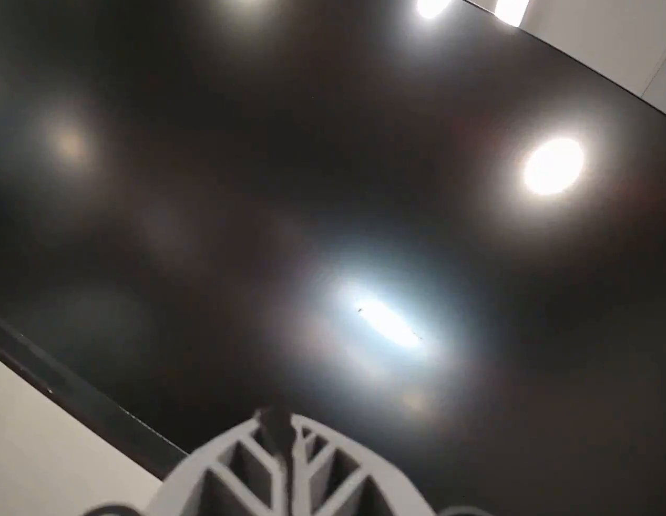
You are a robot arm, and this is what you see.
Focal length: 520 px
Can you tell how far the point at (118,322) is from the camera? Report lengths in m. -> 0.213m
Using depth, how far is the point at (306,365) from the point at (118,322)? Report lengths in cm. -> 8.4cm
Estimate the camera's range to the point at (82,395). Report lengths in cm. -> 19.7cm
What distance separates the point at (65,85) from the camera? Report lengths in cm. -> 26.4cm
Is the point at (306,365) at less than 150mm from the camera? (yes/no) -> no
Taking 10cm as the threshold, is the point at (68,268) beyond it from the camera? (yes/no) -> yes
